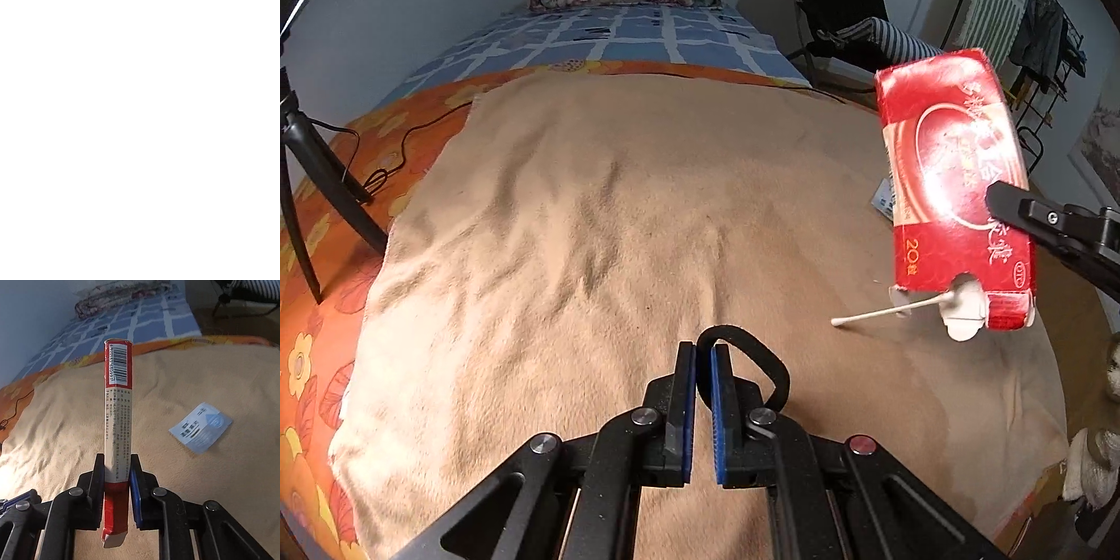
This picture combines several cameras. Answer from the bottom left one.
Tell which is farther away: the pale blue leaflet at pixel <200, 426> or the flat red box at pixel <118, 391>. the pale blue leaflet
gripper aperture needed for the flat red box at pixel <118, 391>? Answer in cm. 1.7 cm
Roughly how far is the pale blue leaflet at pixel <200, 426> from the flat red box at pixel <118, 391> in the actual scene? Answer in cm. 16.5 cm
